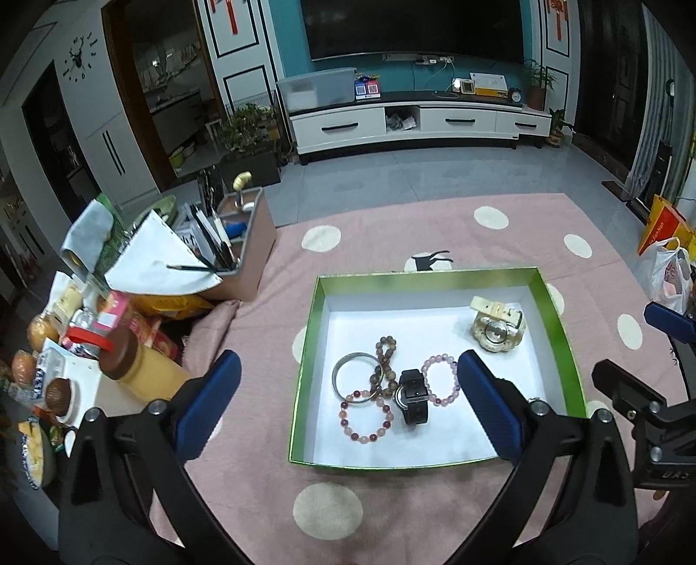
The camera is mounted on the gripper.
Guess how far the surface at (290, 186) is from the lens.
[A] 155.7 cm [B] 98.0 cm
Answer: [A]
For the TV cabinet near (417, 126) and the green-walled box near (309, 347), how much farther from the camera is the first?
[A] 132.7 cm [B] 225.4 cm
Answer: [A]
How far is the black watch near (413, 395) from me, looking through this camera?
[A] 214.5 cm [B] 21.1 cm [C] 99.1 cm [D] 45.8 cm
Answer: [B]
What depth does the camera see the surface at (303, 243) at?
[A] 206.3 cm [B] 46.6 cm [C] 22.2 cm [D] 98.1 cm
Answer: [B]
